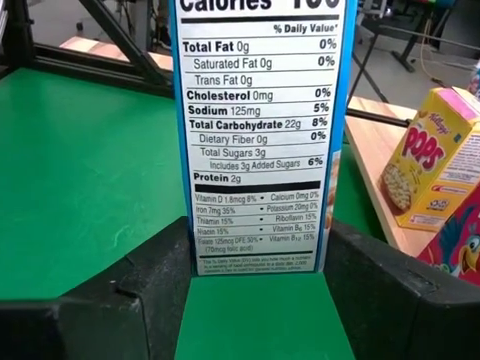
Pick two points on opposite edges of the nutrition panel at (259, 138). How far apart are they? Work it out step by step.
Actual size ~ 4.3 cm
Edge pixels: (179, 138), (341, 138)
Apparent size = 341 - 179 = 162 px
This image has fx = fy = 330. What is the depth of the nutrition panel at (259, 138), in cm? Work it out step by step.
Depth = focal length * actual size / apparent size = 330 * 4.3 / 162 = 8.8 cm
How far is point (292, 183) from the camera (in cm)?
9.1
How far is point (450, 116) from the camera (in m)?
0.274
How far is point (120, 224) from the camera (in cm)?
31.5
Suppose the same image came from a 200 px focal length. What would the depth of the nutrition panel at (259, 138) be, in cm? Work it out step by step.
Depth = focal length * actual size / apparent size = 200 * 4.3 / 162 = 5.3 cm
